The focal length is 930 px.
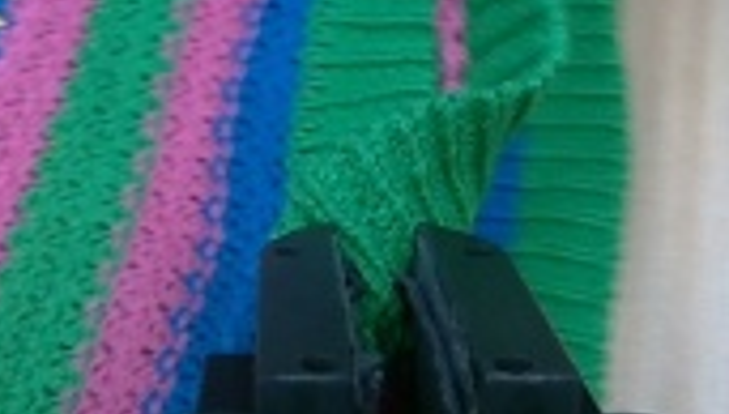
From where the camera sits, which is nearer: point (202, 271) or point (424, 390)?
point (424, 390)

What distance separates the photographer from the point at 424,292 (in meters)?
0.101

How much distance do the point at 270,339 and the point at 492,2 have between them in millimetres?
91

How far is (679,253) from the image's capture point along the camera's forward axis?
14.2 centimetres

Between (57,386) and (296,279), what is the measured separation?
0.145ft

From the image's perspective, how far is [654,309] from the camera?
0.453ft

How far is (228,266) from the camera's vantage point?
13.0 centimetres

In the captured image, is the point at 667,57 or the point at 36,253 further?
the point at 667,57

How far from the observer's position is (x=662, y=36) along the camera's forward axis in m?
0.163

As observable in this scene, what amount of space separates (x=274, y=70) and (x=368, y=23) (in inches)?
0.69

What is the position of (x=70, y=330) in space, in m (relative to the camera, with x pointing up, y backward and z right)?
(-0.017, -0.125, -0.041)

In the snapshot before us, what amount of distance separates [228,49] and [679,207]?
0.256ft

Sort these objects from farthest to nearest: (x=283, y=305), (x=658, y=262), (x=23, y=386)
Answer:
1. (x=658, y=262)
2. (x=23, y=386)
3. (x=283, y=305)

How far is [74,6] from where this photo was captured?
0.564 ft

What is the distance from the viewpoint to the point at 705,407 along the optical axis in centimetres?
13.0

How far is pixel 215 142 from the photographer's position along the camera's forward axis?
14.6 cm

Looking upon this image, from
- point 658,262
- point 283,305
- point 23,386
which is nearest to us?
point 283,305

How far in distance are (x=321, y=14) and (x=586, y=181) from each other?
0.053m

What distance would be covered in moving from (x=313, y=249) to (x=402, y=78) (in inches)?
2.12

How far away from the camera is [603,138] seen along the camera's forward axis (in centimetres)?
15.2

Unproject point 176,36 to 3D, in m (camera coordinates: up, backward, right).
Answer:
(0.030, -0.166, -0.033)

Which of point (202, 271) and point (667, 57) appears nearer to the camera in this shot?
point (202, 271)

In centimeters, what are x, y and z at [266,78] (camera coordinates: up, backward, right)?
(2.1, -15.5, -1.6)
